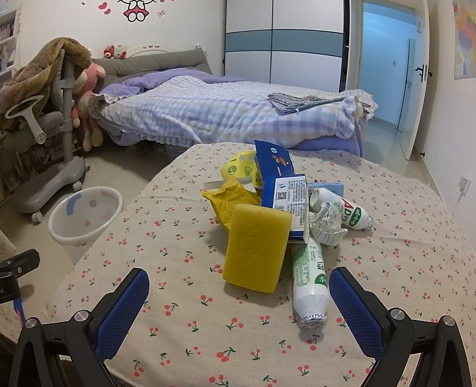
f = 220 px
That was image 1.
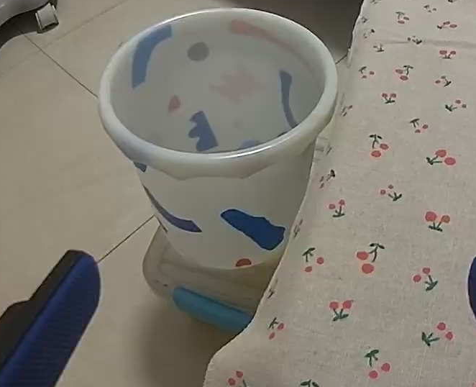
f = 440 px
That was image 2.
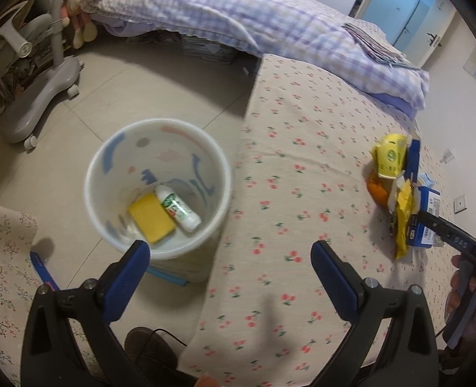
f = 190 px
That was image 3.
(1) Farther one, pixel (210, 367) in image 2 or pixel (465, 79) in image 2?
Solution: It would be pixel (465, 79) in image 2.
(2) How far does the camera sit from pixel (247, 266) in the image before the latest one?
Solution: Roughly 16.8 inches.
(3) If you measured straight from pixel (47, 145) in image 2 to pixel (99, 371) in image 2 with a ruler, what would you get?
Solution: It's about 16.7 inches.
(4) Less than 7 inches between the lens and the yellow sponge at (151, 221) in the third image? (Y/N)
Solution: N
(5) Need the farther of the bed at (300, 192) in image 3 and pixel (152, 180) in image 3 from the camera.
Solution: Pixel (152, 180) in image 3 is the farther one.
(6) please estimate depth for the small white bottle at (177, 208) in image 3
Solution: Estimated at 13.7 inches.
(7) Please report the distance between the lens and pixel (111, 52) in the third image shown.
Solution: I'd estimate 29.3 inches.
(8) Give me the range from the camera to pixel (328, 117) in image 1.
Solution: That's 19.5 inches.
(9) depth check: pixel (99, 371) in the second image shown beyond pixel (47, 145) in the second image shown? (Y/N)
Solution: N
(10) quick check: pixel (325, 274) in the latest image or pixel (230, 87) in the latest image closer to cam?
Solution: Pixel (325, 274) in the latest image is closer to the camera.
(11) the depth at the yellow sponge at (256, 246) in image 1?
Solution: Around 8.3 inches.
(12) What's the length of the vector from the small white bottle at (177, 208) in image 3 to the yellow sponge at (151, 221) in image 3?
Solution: The distance is about 2.3 inches.
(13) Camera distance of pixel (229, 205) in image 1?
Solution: Approximately 11.2 inches.
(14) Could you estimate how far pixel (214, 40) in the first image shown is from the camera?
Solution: Approximately 94.8 inches.
